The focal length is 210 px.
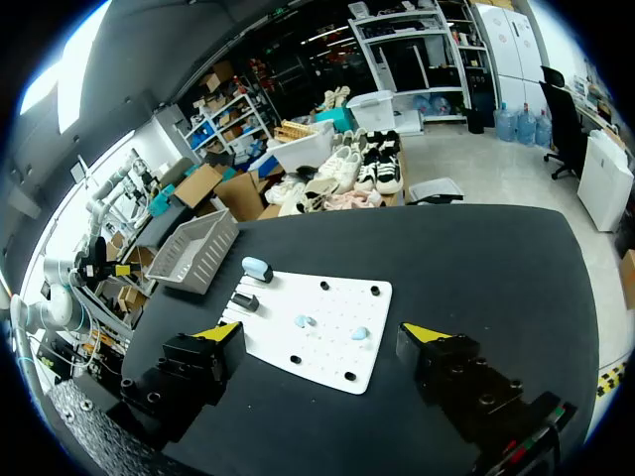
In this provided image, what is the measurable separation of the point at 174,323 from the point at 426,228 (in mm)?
624

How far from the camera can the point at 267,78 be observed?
263.5 cm

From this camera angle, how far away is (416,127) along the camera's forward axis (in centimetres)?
108.6

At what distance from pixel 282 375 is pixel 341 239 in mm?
257

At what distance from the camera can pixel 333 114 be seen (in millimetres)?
1226

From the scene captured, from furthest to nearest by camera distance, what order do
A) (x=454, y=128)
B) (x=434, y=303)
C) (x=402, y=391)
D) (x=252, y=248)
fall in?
(x=454, y=128)
(x=252, y=248)
(x=434, y=303)
(x=402, y=391)

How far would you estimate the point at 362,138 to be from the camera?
1101 mm

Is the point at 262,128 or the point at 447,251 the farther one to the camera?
the point at 262,128

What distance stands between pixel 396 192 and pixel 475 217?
0.545m

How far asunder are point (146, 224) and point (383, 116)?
3045 millimetres

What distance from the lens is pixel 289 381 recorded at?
0.247 meters

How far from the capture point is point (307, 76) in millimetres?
2660

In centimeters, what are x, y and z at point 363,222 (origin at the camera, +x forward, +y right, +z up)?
(39.9, 8.1, 5.1)

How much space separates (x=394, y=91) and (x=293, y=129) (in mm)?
1928

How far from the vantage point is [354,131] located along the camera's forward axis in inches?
49.60

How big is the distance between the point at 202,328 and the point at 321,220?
0.357m

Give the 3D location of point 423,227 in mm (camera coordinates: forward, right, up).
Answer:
(331, 175, 37)

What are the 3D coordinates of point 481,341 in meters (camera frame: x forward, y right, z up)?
(0.180, 0.193, -0.112)

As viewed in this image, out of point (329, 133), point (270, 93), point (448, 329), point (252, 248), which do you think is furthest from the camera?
point (270, 93)

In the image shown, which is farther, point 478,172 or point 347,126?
point 478,172

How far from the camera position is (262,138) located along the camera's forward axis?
10.875 ft

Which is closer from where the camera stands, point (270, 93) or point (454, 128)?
point (454, 128)

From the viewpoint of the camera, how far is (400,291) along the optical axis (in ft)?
0.906
